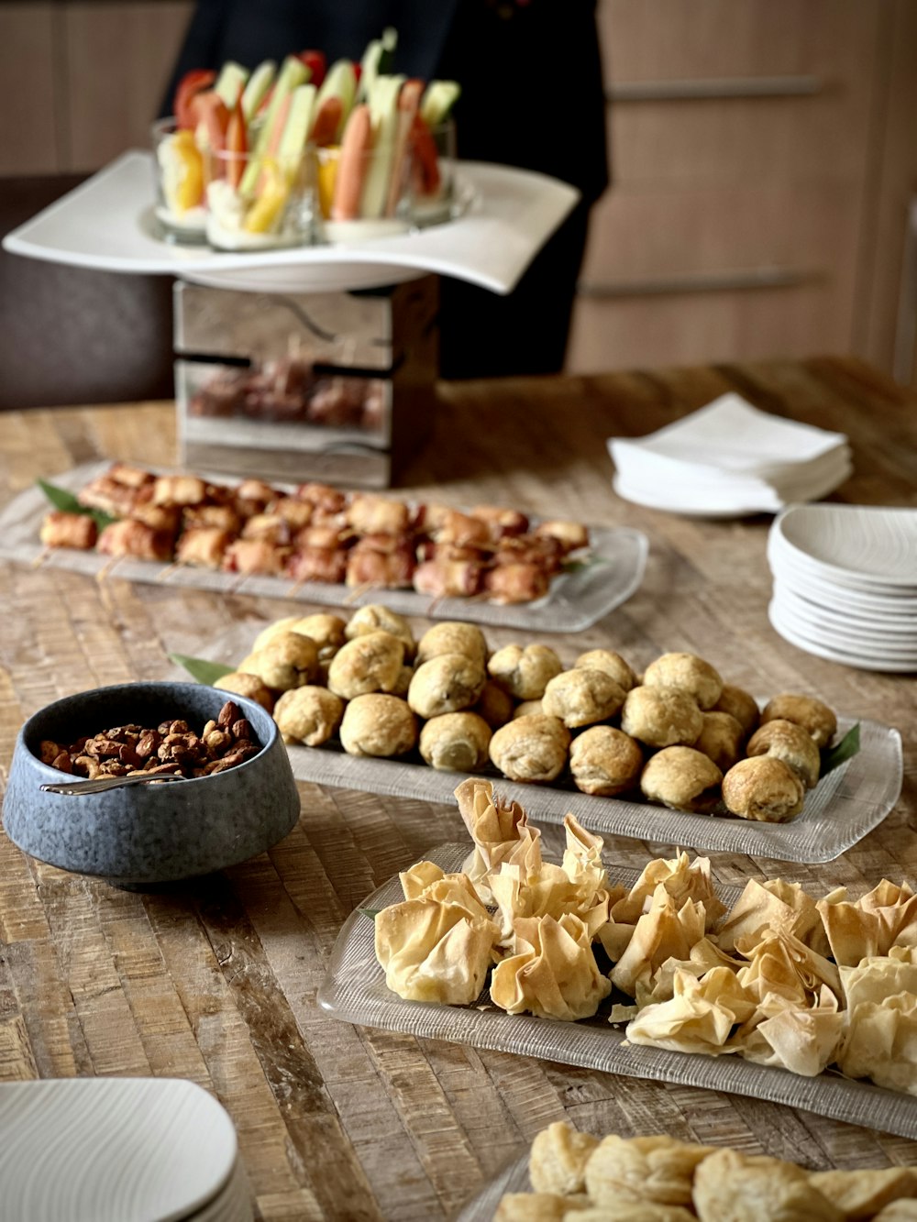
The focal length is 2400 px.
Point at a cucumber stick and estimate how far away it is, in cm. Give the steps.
Position in the image: (381, 143)
Endpoints: (373, 215), (391, 76)
Span in pixels = √((391 - 373)² + (215 - 76)²) = 140 px
Physical span ≈ 10.3 cm
Distance = focal length · physical span / span in pixels = 2400 · 10.3 / 140 = 176.6 cm
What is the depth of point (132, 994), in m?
1.157
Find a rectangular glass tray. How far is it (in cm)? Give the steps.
Position in the image: (660, 825)
Endpoints: (293, 771), (886, 810)
Span in pixels = √((886 - 293)² + (810 - 771)²) = 594 px
Physical span ≈ 32.3 cm
Distance = focal length · physical span / span in pixels = 2400 · 32.3 / 594 = 130.5 cm
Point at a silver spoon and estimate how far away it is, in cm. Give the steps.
Position in the image: (110, 782)
Endpoints: (39, 788), (186, 776)
Span in pixels = √((186 - 39)² + (788 - 776)²) = 147 px
Physical span ≈ 7.2 cm
Distance = focal length · physical span / span in pixels = 2400 · 7.2 / 147 = 117.6 cm
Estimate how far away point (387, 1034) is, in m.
1.131
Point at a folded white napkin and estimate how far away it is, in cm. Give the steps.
Position in the image: (730, 462)
Endpoints: (615, 465), (847, 457)
Span in pixels = √((847 - 615)² + (465 - 457)²) = 232 px
Physical span ≈ 17.6 cm
Distance = focal length · physical span / span in pixels = 2400 · 17.6 / 232 = 182.1 cm
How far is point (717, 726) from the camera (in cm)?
133.3
